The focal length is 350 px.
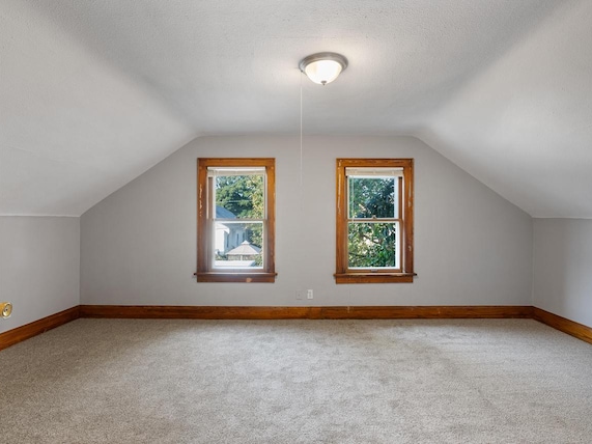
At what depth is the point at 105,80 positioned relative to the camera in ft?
8.45

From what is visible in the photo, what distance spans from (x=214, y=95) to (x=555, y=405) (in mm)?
3486

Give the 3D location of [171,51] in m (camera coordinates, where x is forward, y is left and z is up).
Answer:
(2.33, 0.82, 1.13)

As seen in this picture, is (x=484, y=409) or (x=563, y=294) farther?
(x=563, y=294)

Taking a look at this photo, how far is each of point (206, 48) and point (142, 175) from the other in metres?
2.64

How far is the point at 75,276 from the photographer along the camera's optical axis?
4.45 metres

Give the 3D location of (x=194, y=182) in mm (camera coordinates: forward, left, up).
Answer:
(4476, 1287, 507)

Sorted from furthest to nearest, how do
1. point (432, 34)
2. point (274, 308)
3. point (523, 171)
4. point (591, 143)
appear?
point (274, 308), point (523, 171), point (591, 143), point (432, 34)

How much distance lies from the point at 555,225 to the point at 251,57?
3.87m

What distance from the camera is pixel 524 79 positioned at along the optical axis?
2368 millimetres

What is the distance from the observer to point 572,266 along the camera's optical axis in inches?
146

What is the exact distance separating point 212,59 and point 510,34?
190 centimetres

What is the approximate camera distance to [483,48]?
222 cm

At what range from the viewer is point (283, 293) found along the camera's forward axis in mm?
4416

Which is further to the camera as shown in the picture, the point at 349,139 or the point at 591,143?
the point at 349,139

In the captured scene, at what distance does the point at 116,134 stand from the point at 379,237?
321 cm

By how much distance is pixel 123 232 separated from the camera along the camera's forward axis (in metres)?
4.48

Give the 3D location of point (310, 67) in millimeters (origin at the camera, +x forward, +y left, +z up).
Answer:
(2442, -103, 1076)

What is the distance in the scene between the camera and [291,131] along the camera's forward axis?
425cm

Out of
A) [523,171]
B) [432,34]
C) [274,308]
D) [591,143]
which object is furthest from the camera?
[274,308]

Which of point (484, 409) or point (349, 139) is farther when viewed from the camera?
point (349, 139)

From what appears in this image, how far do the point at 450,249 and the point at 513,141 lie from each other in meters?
1.69

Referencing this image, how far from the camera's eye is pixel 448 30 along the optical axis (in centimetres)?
206
